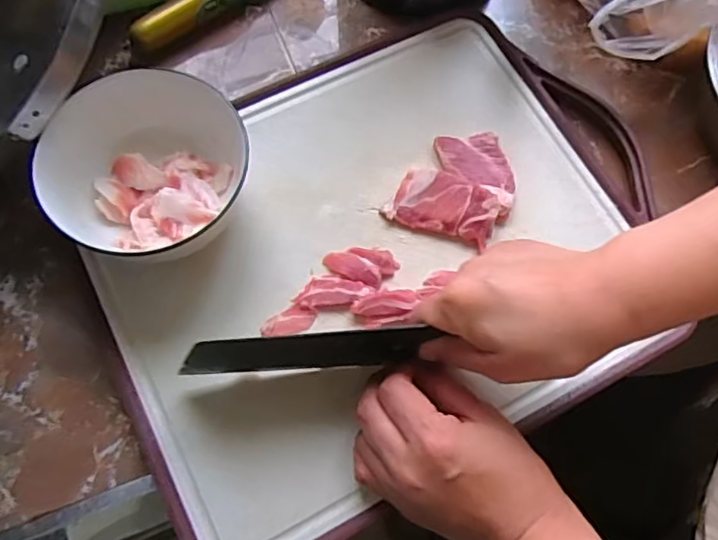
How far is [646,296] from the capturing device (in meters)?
0.265

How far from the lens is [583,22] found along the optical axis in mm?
492

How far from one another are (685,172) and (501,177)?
0.150 m

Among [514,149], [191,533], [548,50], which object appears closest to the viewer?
[191,533]

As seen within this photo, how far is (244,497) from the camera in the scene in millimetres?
353

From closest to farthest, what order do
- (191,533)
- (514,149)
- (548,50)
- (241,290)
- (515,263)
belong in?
1. (515,263)
2. (191,533)
3. (241,290)
4. (514,149)
5. (548,50)

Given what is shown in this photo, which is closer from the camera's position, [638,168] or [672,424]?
[638,168]

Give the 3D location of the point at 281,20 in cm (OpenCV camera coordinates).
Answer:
(-6.4, -20.4, 48.3)

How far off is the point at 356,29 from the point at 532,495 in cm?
37.2

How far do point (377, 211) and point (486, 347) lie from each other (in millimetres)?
150

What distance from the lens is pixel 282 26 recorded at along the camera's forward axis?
1.576 feet

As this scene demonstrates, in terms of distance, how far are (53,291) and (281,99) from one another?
0.692 feet

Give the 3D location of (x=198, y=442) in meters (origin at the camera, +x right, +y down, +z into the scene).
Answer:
(-0.098, 0.105, 0.361)

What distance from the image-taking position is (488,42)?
18.31 inches

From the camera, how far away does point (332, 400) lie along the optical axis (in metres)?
0.370

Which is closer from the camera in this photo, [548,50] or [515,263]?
[515,263]

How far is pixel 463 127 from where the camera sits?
17.47 inches

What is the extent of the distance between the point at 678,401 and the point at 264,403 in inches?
13.83

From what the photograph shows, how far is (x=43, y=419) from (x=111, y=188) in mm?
155

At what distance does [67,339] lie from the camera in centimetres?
39.5

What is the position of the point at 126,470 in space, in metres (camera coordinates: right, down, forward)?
(-0.145, 0.125, 0.368)

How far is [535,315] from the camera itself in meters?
0.285

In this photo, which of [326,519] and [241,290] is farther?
[241,290]
